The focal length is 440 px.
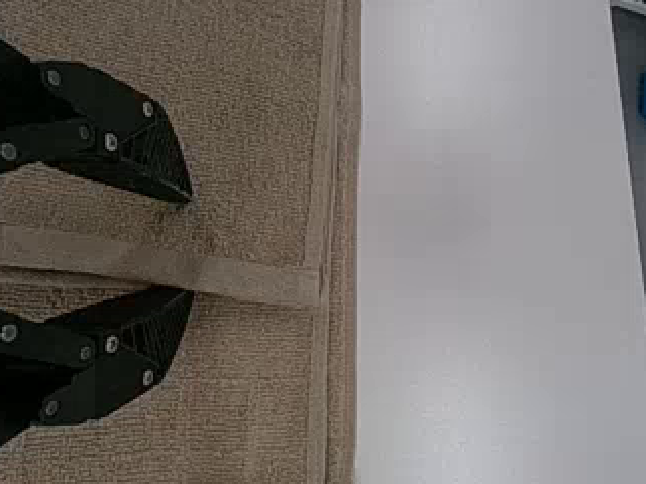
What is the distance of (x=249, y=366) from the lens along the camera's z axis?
0.21 m

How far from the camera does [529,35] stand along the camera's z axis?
31.4cm

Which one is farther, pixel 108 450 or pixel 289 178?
pixel 289 178

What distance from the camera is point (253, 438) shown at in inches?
7.92

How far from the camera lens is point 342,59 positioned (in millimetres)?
249

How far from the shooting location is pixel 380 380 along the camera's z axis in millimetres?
235

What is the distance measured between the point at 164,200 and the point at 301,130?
7.9 cm

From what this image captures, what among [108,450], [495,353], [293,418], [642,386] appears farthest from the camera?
[642,386]

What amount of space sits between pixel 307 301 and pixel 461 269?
0.11 m

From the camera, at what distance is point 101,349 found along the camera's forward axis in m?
0.14

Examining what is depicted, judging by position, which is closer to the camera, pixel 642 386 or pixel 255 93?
pixel 255 93

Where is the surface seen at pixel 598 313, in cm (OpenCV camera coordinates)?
(19.2, 5.0, 29.4)

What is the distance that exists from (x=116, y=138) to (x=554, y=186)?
0.903 ft

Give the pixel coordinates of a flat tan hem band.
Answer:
(263, 281)

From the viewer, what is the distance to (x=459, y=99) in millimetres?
283

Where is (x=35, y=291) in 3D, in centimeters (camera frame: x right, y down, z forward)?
(-11.7, 2.0, 18.3)

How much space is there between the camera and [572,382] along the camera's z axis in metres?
0.28

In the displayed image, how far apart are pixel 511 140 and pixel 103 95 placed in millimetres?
249
